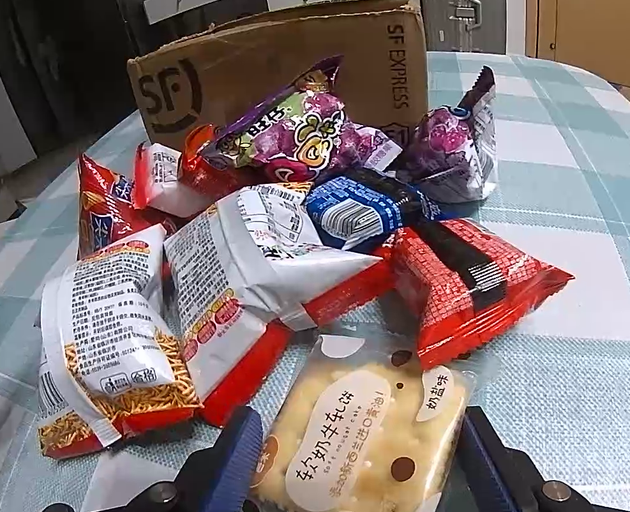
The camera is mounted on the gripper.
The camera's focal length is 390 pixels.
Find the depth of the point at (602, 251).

I'd say 167 mm.

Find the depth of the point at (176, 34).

I'd say 1741 mm.

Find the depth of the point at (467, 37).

I'd say 1375 mm.

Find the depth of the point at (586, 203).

I'd say 197 mm.

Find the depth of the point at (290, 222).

I'd say 159 mm.

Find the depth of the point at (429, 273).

I'd say 131 mm.

